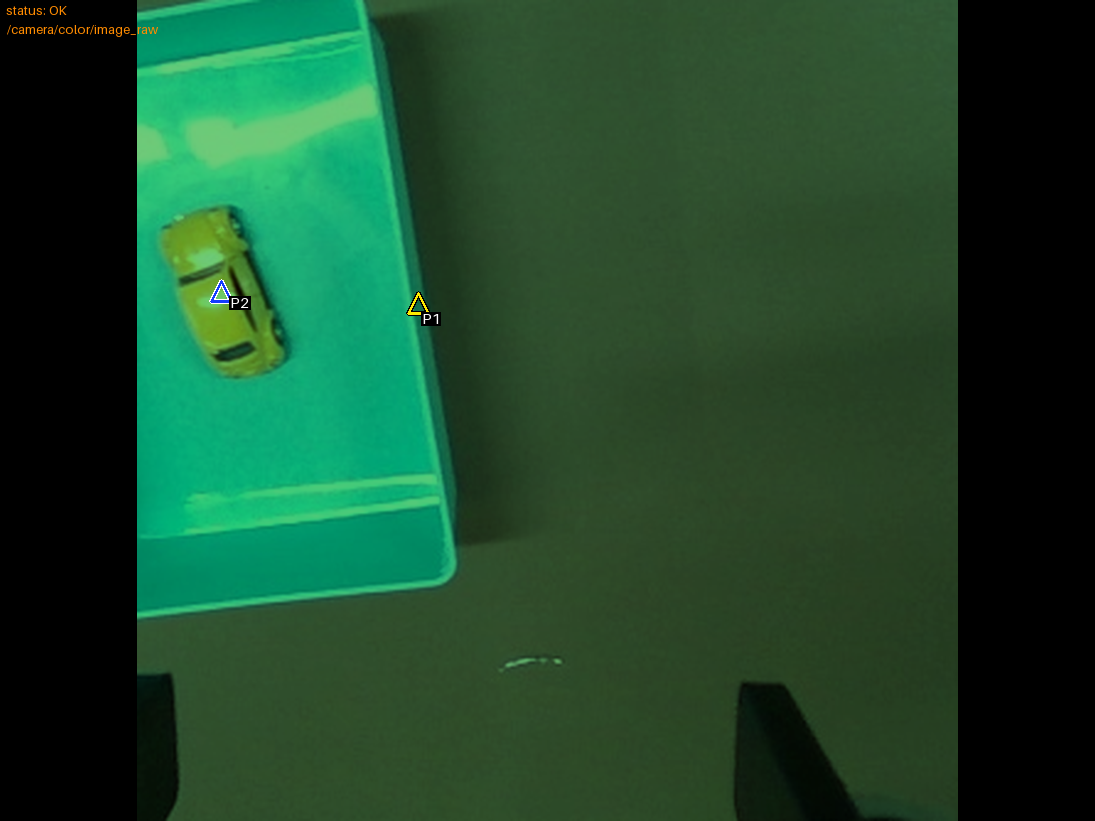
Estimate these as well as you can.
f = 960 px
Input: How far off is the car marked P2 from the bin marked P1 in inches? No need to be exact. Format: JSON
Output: {"answer_in": 5}
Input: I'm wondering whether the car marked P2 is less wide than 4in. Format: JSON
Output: {"answer": true}
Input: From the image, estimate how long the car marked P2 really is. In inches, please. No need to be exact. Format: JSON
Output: {"answer_in": 4}
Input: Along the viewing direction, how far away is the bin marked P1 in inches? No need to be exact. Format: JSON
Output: {"answer_in": 22}
